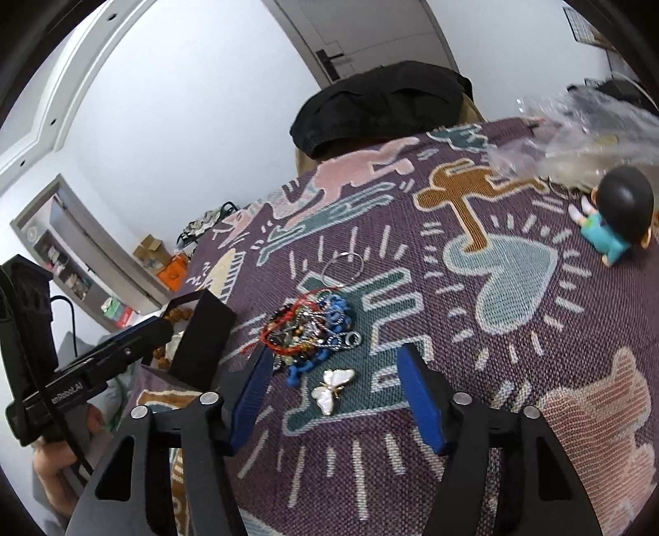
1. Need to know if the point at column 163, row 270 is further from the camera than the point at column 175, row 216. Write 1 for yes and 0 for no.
1
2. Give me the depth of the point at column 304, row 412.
Roughly 0.187 m
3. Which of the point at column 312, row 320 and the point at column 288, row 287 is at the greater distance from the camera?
The point at column 288, row 287
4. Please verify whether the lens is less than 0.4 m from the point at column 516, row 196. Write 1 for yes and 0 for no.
1
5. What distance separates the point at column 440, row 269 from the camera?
Roughly 0.216 m
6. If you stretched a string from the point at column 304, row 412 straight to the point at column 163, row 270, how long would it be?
Roughly 2.693 m
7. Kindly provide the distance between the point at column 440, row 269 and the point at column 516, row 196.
Roughly 0.138 m
